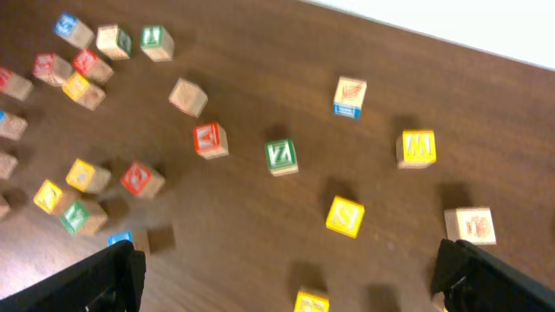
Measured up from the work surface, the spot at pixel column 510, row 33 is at 33 millimetres.
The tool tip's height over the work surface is 226 millimetres.
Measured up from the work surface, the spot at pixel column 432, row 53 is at 0 millimetres.
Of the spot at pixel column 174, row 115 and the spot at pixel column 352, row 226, the spot at pixel column 174, row 115 is lower.
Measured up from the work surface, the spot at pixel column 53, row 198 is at 31 millimetres.
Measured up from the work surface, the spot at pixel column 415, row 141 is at 32 millimetres.
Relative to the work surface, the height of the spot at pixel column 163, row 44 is 26 millimetres.
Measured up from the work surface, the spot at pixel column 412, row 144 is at 32 millimetres.
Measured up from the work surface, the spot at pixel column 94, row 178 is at 24 millimetres.
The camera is 325 millimetres above the work surface.
